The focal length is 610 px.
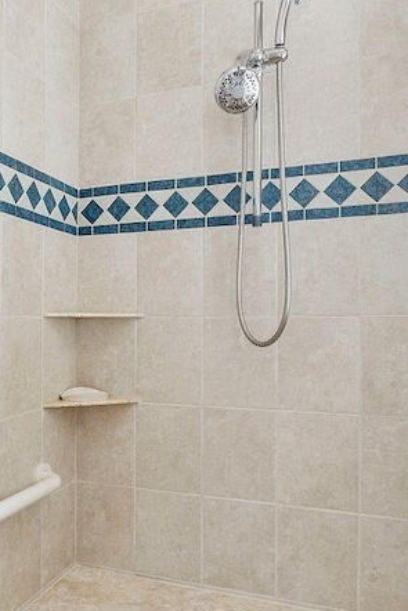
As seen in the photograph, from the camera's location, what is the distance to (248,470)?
5.74 ft

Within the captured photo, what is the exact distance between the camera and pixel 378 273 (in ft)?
5.51

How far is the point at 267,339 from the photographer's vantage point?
5.70ft

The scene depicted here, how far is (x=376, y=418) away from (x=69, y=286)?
95 centimetres

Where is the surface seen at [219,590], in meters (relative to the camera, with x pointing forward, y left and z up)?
(1.75, -0.04, -0.83)

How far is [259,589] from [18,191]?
4.21ft

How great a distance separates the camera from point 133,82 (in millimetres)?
1881

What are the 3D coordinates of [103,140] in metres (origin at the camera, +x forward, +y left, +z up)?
(1.90, 0.32, 0.52)

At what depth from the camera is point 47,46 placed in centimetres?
173

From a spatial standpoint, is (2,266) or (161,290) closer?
(2,266)

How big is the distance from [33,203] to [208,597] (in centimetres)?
121

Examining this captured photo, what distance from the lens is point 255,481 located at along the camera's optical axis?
175cm

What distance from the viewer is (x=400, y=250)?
1.67 meters

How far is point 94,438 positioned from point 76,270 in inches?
21.0

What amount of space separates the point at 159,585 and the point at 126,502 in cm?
25

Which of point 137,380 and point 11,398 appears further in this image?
point 137,380

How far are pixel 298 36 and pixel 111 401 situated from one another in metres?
1.15

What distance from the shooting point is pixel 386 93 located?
1.69 meters

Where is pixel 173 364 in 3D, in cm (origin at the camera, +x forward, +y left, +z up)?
(182, 10, -18)

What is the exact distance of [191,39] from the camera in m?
1.83

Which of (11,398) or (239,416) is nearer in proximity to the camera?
(11,398)
